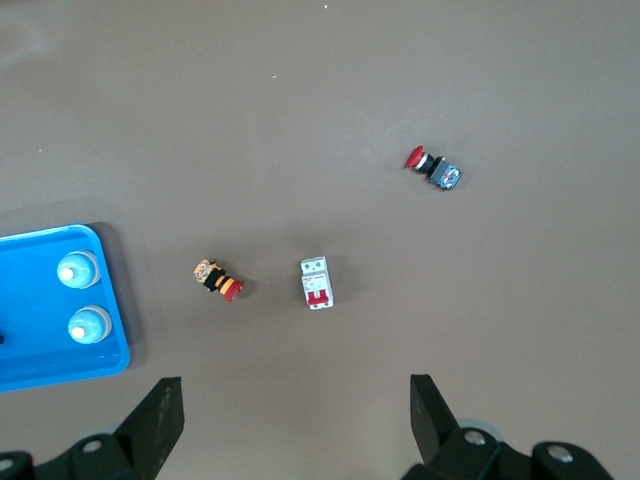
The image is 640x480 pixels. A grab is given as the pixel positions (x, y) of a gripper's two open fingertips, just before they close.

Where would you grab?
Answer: [[422, 184], [443, 152]]

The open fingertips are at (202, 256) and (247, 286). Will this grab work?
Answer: Yes

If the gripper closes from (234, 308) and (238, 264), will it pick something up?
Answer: Yes

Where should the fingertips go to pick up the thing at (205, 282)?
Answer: [[212, 295], [231, 263]]

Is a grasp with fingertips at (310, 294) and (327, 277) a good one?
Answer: No

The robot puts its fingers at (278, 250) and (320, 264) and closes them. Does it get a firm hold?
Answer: No

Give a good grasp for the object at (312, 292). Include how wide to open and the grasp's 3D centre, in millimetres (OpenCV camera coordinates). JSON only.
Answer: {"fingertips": [[299, 285], [336, 278]], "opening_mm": 59, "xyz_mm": [-7, 62, 604]}

